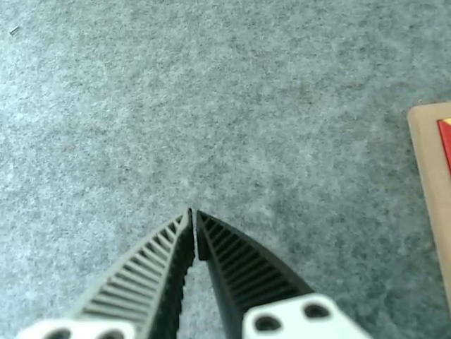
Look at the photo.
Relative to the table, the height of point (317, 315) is 0.074 metres.
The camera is 0.158 metres above the table.
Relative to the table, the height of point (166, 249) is 0.054 metres.
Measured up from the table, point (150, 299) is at 0.073 metres.
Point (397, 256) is 0.000 metres above the table.
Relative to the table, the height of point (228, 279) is 0.062 metres.
